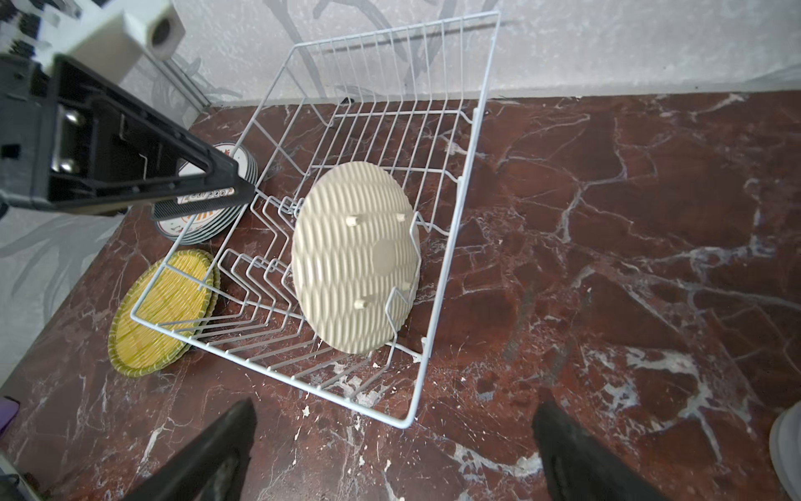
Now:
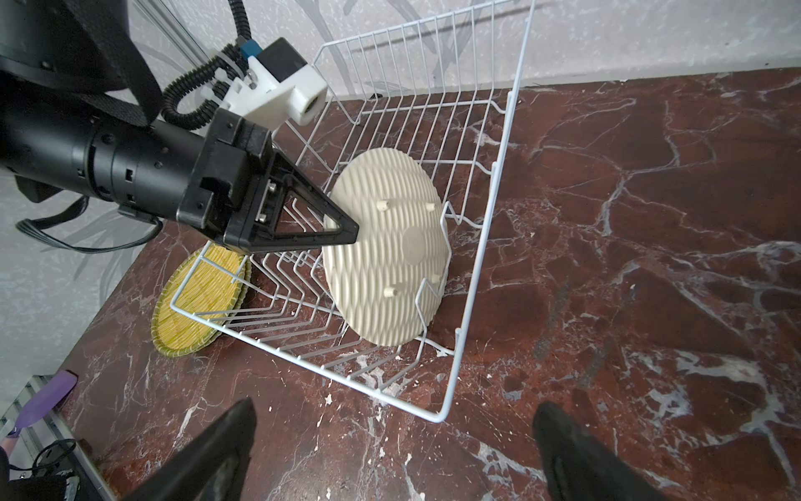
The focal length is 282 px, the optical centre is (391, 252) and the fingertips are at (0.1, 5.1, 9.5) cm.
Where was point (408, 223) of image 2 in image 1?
[378, 236]
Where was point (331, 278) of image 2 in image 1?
[301, 295]
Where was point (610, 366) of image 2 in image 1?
[570, 364]
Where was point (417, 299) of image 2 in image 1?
[387, 307]
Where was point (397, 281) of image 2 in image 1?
[368, 293]
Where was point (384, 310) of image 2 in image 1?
[354, 321]
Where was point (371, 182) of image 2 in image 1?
[340, 198]
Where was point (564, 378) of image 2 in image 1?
[531, 377]
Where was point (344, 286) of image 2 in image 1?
[315, 301]
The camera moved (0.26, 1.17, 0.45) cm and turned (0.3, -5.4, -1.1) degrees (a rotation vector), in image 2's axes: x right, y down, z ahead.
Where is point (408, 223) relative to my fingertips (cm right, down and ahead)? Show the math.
Match in image 1: (378, 236)
Lens distortion: small, but non-square pixels can throw off triangulation
Depth ≈ 26.3 cm
Right of the camera ≈ 1.6 cm
Down from the camera ≈ -2.5 cm
From the fingertips = (right, down, depth) − fingertips = (1.6, -2.5, 26.3) − (0.1, 5.1, 9.5) = (1.5, -7.6, 16.8) cm
Between the fingers? no
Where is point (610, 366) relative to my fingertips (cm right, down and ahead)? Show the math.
Match in image 1: (570, 364)
Lens distortion: small
Corrected for the turn = (570, 364) rotated by (-0.3, 5.4, 1.1) degrees = (608, 377)
Parallax in y = 377 − 366 = 11 px
Pixels from centre = 377 − 252 = 125 px
Depth = (focal length × move down − pixels from centre × move ahead) / parallax = (282 × 1.17 − 125 × 0.45) / 11 = (329.94 − 56.25) / 11 = 273.69 / 11 = 24.9 cm
Right of the camera ≈ 19.4 cm
Down from the camera ≈ 9.4 cm
From the fingertips = (right, down, depth) − fingertips = (19.4, 9.4, 24.9) − (0.1, 5.1, 9.5) = (19.3, 4.3, 15.4) cm
Between the fingers? no
